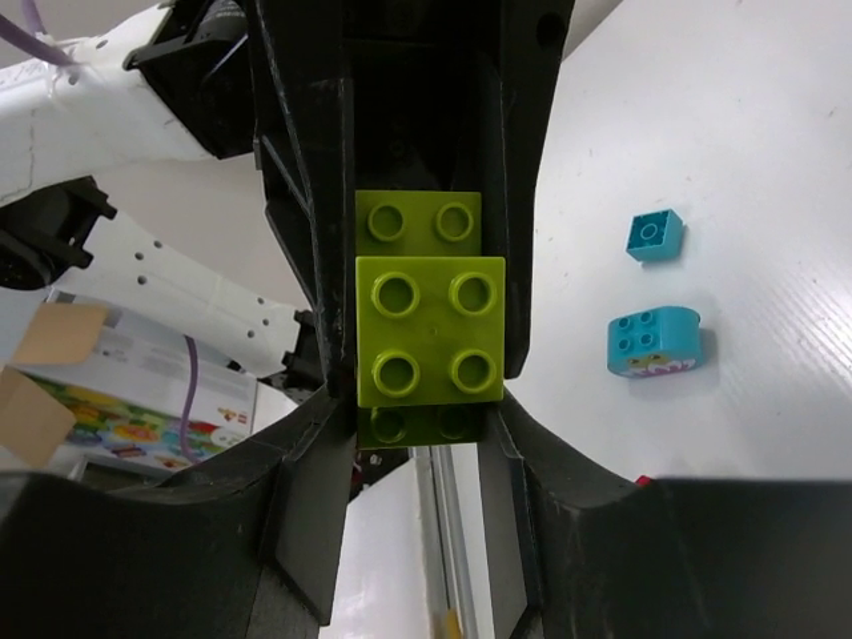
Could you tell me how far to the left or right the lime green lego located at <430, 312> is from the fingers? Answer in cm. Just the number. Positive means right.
0.4
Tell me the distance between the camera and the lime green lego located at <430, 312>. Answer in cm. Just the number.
10.9
